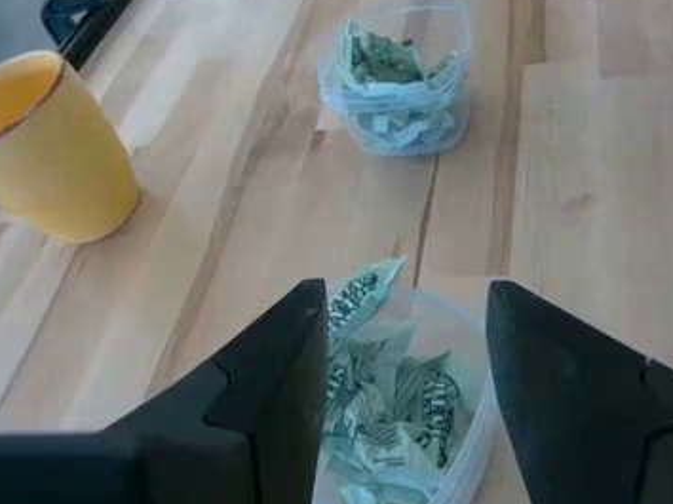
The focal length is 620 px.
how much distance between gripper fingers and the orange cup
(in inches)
~11.5 inches
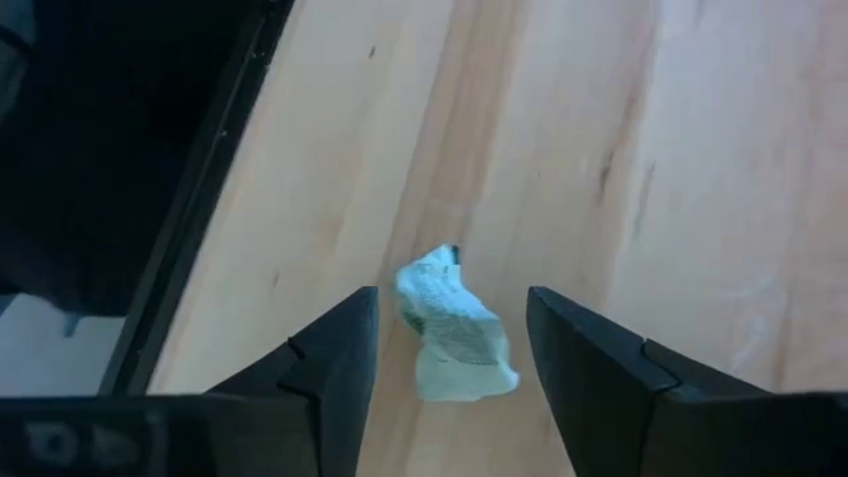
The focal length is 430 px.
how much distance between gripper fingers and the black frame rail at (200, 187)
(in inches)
~4.7 inches
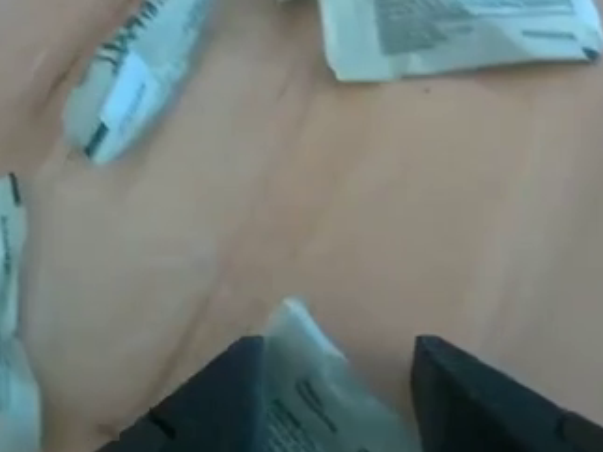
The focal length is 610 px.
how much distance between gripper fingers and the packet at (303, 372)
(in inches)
~0.4 inches
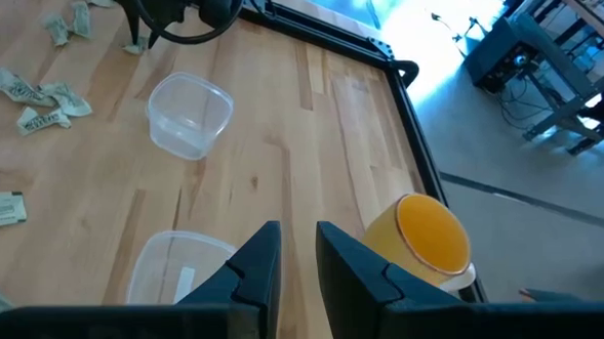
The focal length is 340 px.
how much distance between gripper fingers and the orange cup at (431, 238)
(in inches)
~10.8 inches
